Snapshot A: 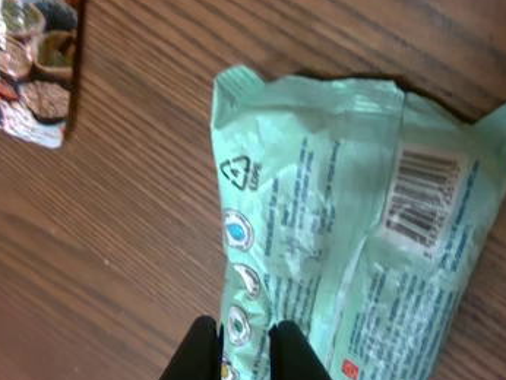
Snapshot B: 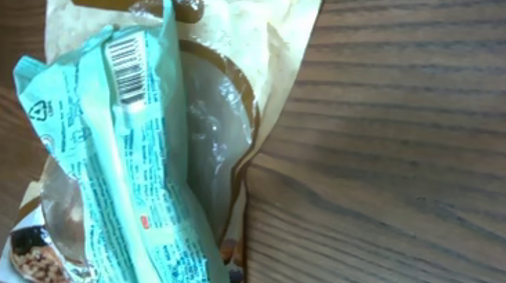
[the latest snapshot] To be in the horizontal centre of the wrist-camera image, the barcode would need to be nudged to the right.
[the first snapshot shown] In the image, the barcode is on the right.
